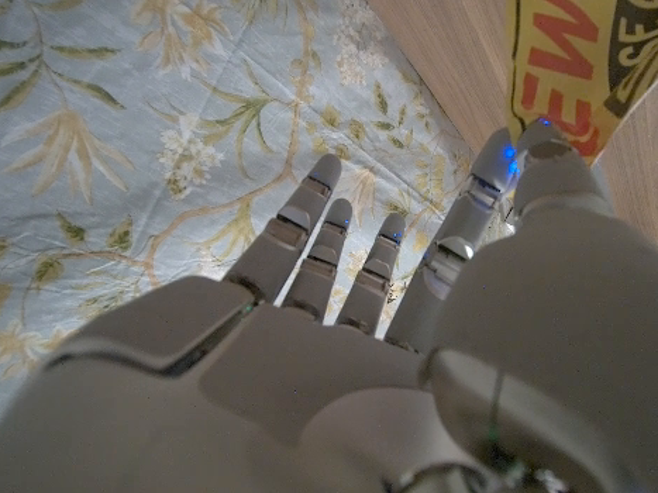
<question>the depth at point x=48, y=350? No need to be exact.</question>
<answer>0.47 m.</answer>
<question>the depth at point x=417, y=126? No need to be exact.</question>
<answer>0.56 m.</answer>
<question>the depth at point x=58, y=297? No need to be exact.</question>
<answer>0.45 m.</answer>
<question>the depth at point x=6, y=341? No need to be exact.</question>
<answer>0.45 m.</answer>
